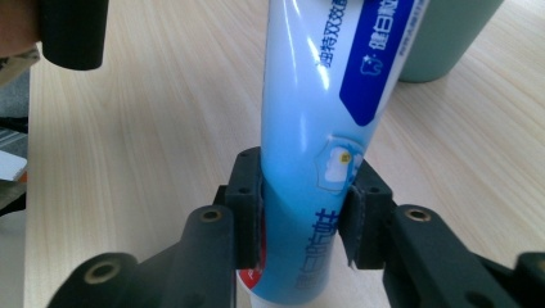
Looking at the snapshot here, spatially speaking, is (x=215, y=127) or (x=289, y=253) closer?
(x=289, y=253)

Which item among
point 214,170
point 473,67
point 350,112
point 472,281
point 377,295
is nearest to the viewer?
point 472,281

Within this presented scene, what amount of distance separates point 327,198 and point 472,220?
0.140 meters

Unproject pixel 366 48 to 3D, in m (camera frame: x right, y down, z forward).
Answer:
(0.022, -0.024, 0.063)

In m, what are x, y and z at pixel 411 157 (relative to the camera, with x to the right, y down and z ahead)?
(0.097, 0.002, 0.193)

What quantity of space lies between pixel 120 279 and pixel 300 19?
68mm

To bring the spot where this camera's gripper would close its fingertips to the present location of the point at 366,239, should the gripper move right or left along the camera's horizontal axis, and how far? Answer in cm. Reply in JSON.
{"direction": "right", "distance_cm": 1.7}

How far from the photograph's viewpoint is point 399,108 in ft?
0.706

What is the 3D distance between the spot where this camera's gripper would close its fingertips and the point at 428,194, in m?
0.114

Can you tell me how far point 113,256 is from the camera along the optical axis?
0.194 ft

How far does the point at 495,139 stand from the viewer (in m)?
0.192

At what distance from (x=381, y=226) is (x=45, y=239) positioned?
223mm

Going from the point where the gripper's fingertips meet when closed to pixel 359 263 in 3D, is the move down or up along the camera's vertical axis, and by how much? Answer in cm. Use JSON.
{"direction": "down", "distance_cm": 2.4}

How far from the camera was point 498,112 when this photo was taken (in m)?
0.203

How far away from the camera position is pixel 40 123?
0.820ft

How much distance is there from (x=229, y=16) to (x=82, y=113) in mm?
178

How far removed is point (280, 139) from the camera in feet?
0.258

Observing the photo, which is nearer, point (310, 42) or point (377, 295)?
point (310, 42)

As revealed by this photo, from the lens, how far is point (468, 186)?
178 mm

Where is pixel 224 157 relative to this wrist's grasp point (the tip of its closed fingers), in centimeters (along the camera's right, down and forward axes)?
(-4.5, -0.4, 9.9)

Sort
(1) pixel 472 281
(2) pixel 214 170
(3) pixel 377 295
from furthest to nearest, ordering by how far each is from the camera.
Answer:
(2) pixel 214 170 > (3) pixel 377 295 > (1) pixel 472 281

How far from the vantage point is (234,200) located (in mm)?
74

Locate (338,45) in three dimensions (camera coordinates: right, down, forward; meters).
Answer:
(0.015, -0.025, 0.064)

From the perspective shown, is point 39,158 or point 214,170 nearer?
point 214,170

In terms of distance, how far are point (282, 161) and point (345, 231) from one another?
0.097 ft

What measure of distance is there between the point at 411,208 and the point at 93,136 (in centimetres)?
25.1

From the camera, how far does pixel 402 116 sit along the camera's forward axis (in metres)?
0.211
